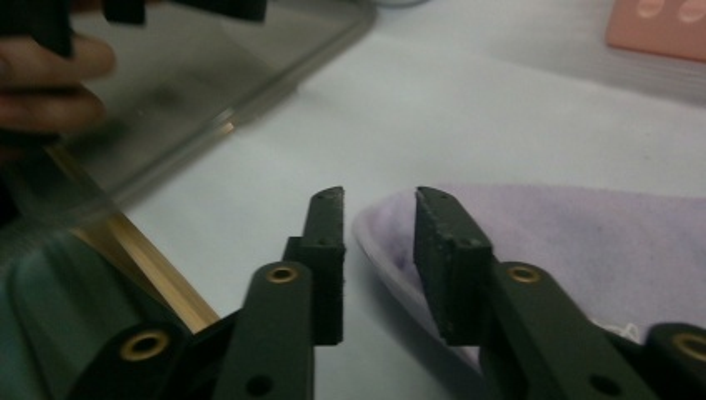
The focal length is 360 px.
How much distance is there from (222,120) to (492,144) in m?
0.137

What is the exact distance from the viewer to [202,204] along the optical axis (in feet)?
0.536

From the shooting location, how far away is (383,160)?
0.520 feet

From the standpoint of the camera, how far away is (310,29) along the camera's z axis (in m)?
0.245

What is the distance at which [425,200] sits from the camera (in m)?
0.092

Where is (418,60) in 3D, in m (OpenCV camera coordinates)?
(0.038, -0.079, 0.205)

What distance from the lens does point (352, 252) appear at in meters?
0.120

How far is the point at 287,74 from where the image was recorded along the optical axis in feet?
0.706

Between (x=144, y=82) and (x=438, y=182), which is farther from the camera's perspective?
(x=144, y=82)

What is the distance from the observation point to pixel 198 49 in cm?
25.9

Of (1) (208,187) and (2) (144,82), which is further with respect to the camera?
(2) (144,82)

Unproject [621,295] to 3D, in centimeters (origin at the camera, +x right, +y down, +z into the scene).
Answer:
(6.7, 2.4, 8.9)

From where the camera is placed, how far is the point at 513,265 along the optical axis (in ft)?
0.231

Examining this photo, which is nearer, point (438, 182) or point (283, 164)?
point (438, 182)

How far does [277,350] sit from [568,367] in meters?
0.038

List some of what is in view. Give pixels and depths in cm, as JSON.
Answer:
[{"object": "socks", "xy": [535, 242], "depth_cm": 10.3}]

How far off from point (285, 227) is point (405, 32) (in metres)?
0.156

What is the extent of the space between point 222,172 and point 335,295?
0.403ft
